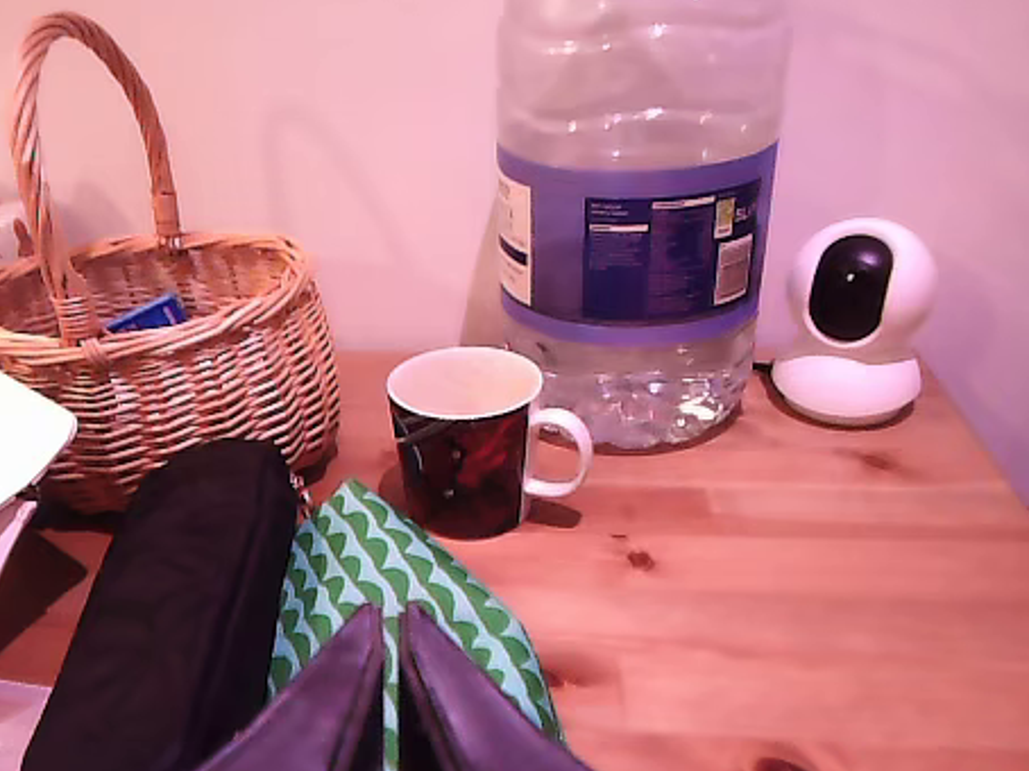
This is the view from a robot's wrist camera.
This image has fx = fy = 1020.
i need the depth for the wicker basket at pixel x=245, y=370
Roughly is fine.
54 cm.
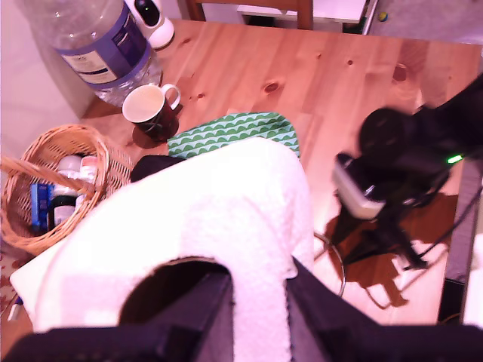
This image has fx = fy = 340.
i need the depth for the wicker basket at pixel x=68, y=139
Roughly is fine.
59 cm.
